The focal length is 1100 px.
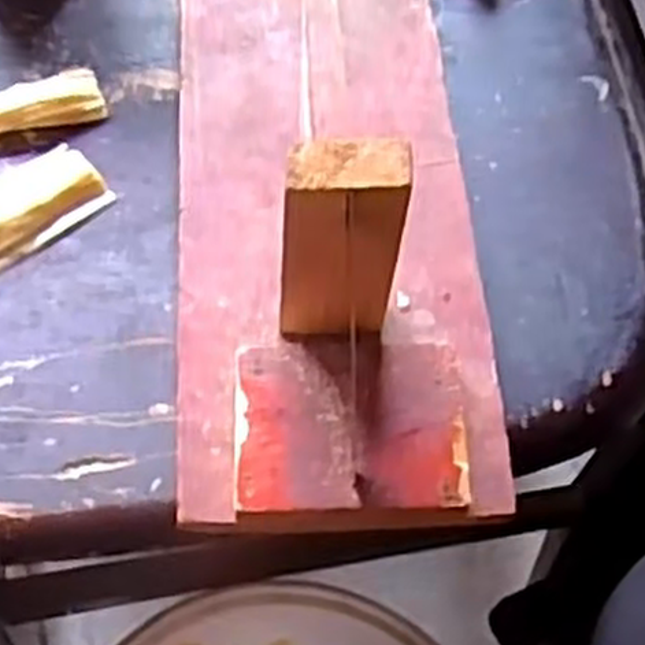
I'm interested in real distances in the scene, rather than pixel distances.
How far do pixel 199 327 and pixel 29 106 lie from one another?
0.457 feet

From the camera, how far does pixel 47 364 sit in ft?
1.39

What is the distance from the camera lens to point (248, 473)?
37.7 cm

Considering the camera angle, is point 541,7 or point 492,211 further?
point 541,7

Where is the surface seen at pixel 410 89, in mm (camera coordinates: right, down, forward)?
(38, -102, 480)

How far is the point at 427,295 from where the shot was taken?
42.8cm

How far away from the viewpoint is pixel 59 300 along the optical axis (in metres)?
0.44

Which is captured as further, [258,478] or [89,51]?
[89,51]

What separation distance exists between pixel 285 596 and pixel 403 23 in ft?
1.01

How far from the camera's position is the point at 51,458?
1.316 ft

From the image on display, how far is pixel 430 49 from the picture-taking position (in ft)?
1.61

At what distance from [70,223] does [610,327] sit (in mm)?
225

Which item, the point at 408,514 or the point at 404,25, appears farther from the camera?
the point at 404,25

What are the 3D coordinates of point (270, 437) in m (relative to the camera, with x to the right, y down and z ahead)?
(-0.018, 0.040, 0.382)

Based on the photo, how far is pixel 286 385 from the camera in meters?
0.39

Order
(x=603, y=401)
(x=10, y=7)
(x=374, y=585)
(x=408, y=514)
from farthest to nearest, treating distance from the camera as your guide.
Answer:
(x=374, y=585) → (x=10, y=7) → (x=603, y=401) → (x=408, y=514)

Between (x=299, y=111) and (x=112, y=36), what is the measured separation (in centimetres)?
10.4

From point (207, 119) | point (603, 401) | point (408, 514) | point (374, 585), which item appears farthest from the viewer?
point (374, 585)

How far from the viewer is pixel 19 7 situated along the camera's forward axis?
51.9 cm

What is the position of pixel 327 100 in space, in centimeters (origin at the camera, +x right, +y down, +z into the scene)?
(0.2, -9.6, 47.6)

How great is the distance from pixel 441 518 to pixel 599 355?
10.2 cm

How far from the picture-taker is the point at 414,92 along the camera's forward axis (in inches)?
18.87

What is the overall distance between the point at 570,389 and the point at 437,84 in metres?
0.15
